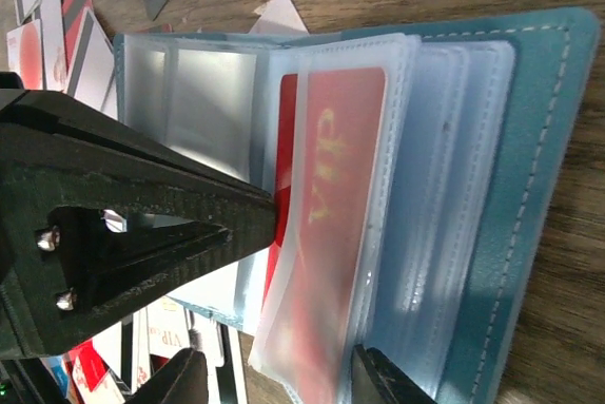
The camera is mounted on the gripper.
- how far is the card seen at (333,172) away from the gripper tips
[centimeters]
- 4.8 centimetres.
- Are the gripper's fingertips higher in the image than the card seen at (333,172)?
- No.
